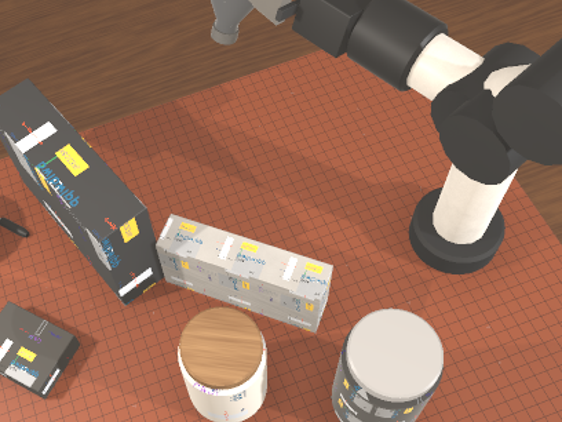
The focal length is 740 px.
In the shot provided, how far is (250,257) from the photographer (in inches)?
27.88

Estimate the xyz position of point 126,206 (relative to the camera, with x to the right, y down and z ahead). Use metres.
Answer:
(-0.142, -0.005, 0.666)

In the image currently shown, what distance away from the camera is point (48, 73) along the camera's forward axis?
1875 millimetres

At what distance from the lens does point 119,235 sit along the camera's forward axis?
0.66 m

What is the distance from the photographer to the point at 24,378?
0.70 m

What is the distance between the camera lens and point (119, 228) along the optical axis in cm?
65.6

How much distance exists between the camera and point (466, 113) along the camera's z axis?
0.62 meters

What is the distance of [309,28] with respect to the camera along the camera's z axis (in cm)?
71.0

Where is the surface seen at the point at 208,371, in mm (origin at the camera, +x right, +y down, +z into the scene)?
(-61, 135, 614)

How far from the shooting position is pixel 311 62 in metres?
0.94

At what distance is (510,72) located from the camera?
0.62m

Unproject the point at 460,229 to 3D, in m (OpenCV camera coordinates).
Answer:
(0.175, 0.019, 0.752)
